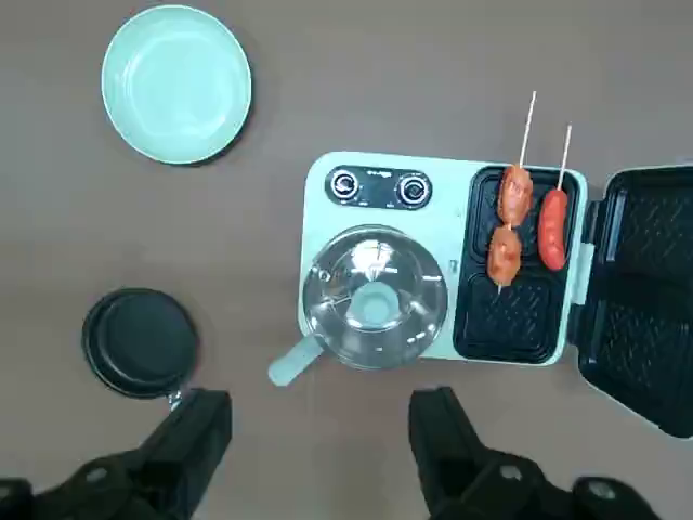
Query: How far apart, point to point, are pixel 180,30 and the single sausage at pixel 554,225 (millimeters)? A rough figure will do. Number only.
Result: 549
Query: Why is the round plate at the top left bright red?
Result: It isn't red; it's mint green.
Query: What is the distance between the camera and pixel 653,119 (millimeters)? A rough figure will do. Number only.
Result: 560
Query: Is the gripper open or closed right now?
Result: The gripper is open, with its two black jaws spread wide apart.
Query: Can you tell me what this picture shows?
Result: Two black gripper jaws reach over a table with a mint-green toy cooking set, including a stove with a clear-lidded pot, a grill holding skewered food, a round plate and a small black pan.
